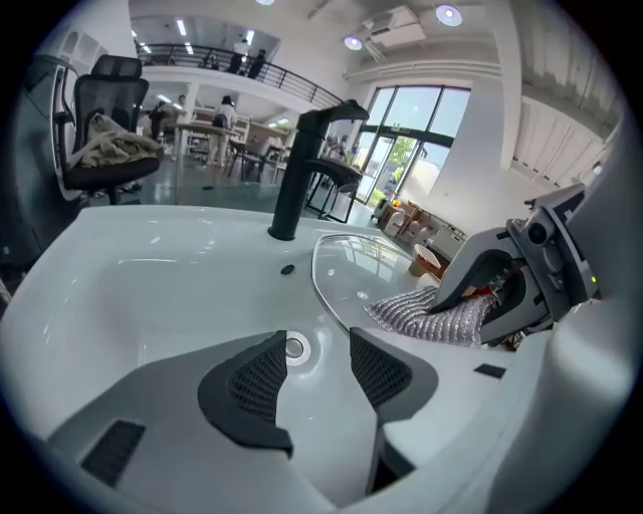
[INFO] pixel (333, 381) observed depth (mm): 105
[INFO] pixel (300, 299) distance to camera (mm): 158
[INFO] cloth position in the image: (432, 319)
